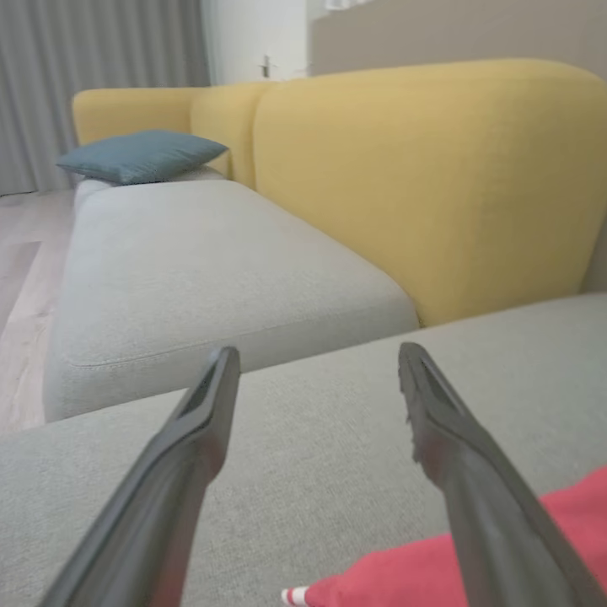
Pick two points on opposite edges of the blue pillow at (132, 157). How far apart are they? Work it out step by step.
Physical size ~ 64.7 cm
Edges: (57, 165), (227, 149)
Apparent size = sqrt((227 - 57)**2 + (165 - 149)**2) = 171 px
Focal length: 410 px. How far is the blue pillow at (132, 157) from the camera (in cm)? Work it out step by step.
Depth = focal length * physical size / apparent size = 410 * 64.7 / 171 = 155.1 cm
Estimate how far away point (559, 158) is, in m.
0.588
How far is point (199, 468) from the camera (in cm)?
7.7
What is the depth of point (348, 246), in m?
0.944
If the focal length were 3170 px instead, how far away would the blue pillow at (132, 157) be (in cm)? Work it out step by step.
Depth = focal length * physical size / apparent size = 3170 * 64.7 / 171 = 1199.4 cm
